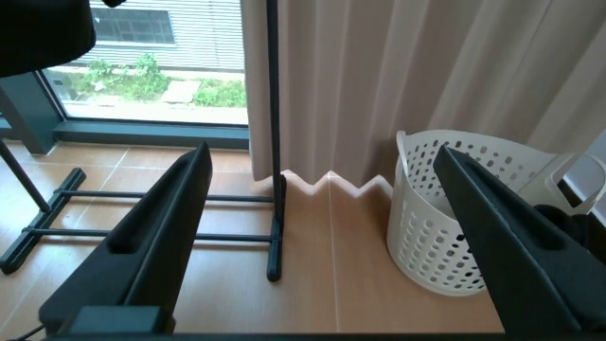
(1) What depth does the camera see the spot at x=18, y=321 at? Round it. Tell me briefly.
Solution: That's 29 inches.
(2) nearer the camera? the spot at x=134, y=126 or the spot at x=592, y=65
Tell me briefly.
Solution: The spot at x=592, y=65 sits closer.
(3) What's the z-distance of the spot at x=349, y=89 from the camera? Round it. Tell me briefly.
Solution: I'd say 38 inches.
(4) Camera-wise, the spot at x=382, y=292 or the spot at x=361, y=173, which is closer? Tell me briefly.
Solution: The spot at x=382, y=292 is closer.
(5) What is the direct line distance between the spot at x=592, y=65 and the spot at x=18, y=321? Round it. Tell me briefly.
Solution: That's roughly 66 inches.
(6) Let me know the depth of the spot at x=405, y=261. Round it. Tell me briefly.
Solution: Maybe 34 inches.
